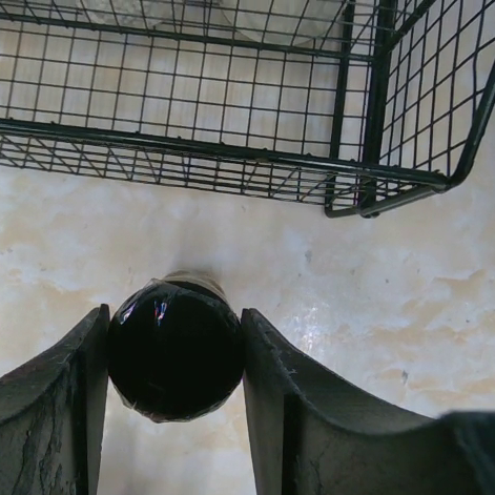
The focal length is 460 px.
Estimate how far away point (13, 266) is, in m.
0.253
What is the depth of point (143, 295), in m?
0.131
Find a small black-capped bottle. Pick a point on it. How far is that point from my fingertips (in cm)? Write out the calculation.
Where the fingertips would meet: at (178, 318), depth ≈ 14.9 cm
Small black-capped bottle: at (172, 338), depth ≈ 12.8 cm
Ahead = object depth − fingertip depth = 12.8 − 14.9 = -2.1 cm
Right of the fingertips ≈ -0.1 cm
Down from the fingertips ≈ 0.3 cm
Total distance = √(ahead² + right² + down²) = √((-2.1)² + (-0.1)² + 0.3²) = 2.1 cm
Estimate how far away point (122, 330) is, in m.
0.129
